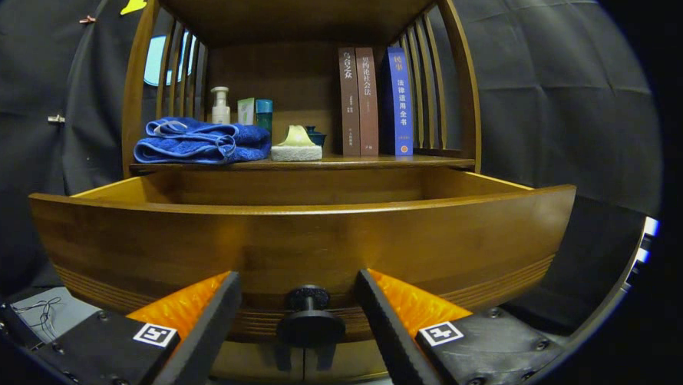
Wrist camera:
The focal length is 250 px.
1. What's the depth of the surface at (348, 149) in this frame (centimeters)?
50.8 centimeters
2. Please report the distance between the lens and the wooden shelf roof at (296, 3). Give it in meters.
0.366 meters
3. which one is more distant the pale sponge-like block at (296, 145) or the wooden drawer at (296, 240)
the pale sponge-like block
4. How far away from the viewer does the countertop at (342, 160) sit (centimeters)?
34.0 centimeters
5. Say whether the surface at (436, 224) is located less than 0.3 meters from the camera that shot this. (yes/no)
yes
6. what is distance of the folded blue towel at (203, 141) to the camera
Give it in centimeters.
28.9 centimeters
